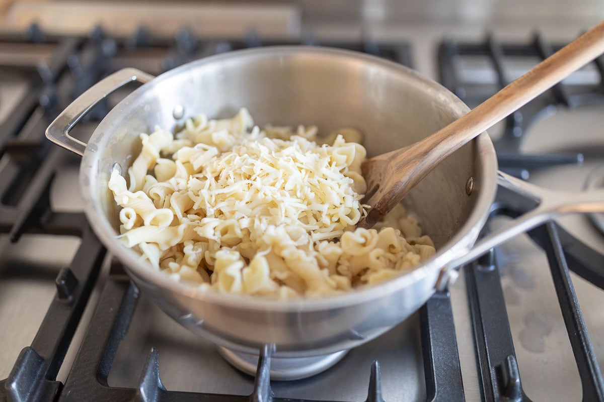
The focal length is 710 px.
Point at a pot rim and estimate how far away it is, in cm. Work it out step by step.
Position in the image: (293, 304)
Opposite edges: (85, 211), (496, 187)
Apparent size = sqrt((496 - 85)^2 + (211 - 187)^2) = 412 px
Actual size ≈ 23.6 cm
Depth = focal length * actual size / apparent size = 710 * 23.6 / 412 = 40.7 cm
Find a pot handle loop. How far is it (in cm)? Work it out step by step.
Position in the image: (87, 105)
Opposite edges: (51, 140), (133, 68)
Apparent size = sqrt((133 - 51)^2 + (140 - 68)^2) = 109 px
Actual size ≈ 7.6 cm
Depth = focal length * actual size / apparent size = 710 * 7.6 / 109 = 49.5 cm
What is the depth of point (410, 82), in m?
0.526
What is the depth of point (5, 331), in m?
0.510
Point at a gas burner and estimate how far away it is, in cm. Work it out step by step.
Position in the image: (283, 363)
Opposite edges: (219, 353), (338, 361)
Apparent size = sqrt((338 - 219)^2 + (361 - 353)^2) = 119 px
Actual size ≈ 8.0 cm
Depth = focal length * actual size / apparent size = 710 * 8.0 / 119 = 47.7 cm
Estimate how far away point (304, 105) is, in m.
0.589
